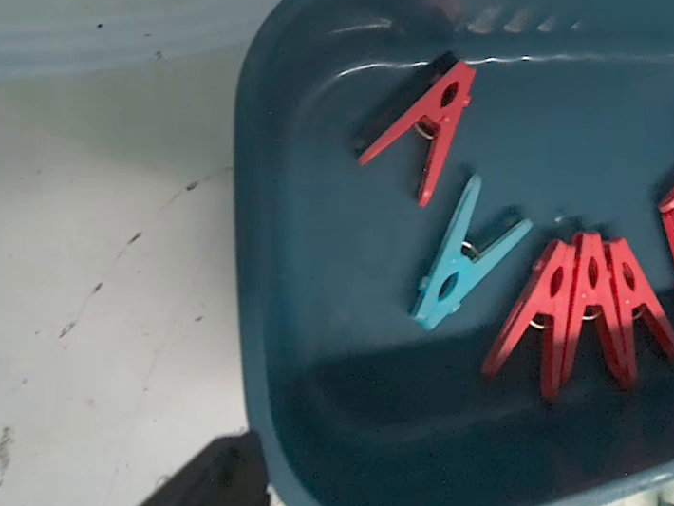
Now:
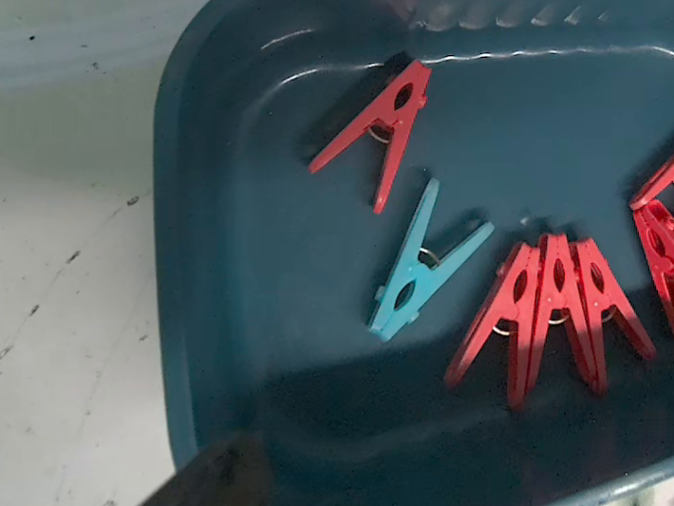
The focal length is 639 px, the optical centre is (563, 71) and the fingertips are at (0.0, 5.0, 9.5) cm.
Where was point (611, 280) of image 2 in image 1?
[642, 279]
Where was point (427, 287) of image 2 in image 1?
[469, 279]
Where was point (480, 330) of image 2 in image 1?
[518, 323]
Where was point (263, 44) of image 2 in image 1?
[321, 40]
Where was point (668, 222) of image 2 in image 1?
out of view
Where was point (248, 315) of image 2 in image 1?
[299, 300]
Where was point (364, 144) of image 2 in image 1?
[411, 139]
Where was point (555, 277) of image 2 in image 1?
[589, 274]
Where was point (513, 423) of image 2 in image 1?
[546, 414]
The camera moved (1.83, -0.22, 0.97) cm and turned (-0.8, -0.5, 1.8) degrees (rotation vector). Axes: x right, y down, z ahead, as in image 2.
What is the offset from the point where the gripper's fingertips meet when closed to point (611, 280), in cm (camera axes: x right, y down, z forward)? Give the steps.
In image 1: (642, 279)
Lens distortion: small
Corrected for the turn = (642, 279) rotated by (0.8, 0.5, -1.8) degrees = (654, 267)
Disparity in x = 654 - 611 = 43 px
Pixels from centre = 654 - 563 = 91 px
Depth = (focal length × move right - pixels from centre × move ahead) / disparity = (639 × 1.83 - 91 × 0.97) / 43 = (1169.37 - 88.27) / 43 = 1081.1 / 43 = 25.1 cm
Right of the camera ≈ 1.9 cm
Down from the camera ≈ 7.7 cm
Offset = (right, down, depth) - fingertips = (1.9, 7.7, 25.1) - (0.0, 5.0, 9.5) = (1.9, 2.7, 15.6) cm
Between the fingers? no
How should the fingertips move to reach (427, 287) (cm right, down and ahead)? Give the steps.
In image 1: (469, 279)
Lens distortion: small
Corrected for the turn = (469, 279) rotated by (0.8, 0.5, -1.8) degrees = (481, 272)
Disparity in x = 481 - 427 = 54 px
Pixels from centre = 481 - 563 = -82 px
Depth = (focal length × move right - pixels from centre × move ahead) / disparity = (639 × 1.83 - (-82) × 0.97) / 54 = (1169.37 - (-79.54)) / 54 = 1248.91 / 54 = 23.1 cm
Right of the camera ≈ -4.9 cm
Down from the camera ≈ 7.3 cm
Offset = (right, down, depth) - fingertips = (-4.9, 7.3, 23.1) - (0.0, 5.0, 9.5) = (-4.9, 2.3, 13.6) cm
Between the fingers? no
